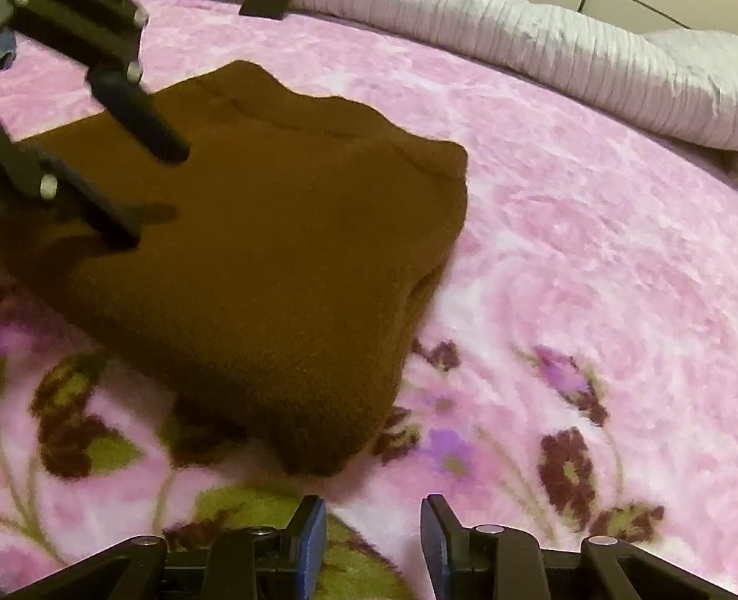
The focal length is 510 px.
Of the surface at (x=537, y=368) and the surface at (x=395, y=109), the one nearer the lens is the surface at (x=537, y=368).
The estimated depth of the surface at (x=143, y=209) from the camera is 25 cm.
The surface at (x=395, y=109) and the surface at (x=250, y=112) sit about 19 cm from each other.
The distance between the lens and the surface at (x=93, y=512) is 16 cm.
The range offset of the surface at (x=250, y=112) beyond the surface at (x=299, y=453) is 19 cm.
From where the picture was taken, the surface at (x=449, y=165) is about 34 cm away.
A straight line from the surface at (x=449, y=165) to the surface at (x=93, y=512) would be 29 cm long.
